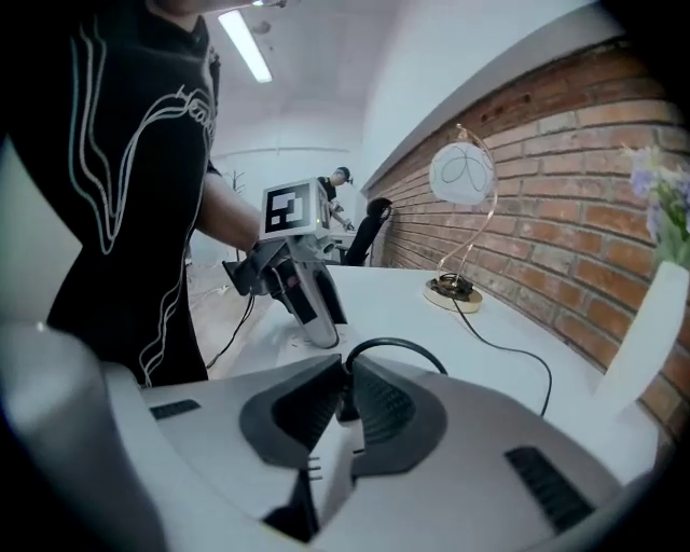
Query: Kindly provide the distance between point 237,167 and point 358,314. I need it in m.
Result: Roughly 3.38 metres
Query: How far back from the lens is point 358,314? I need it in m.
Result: Roughly 0.30 metres
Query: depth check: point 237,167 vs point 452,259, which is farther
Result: Point 237,167
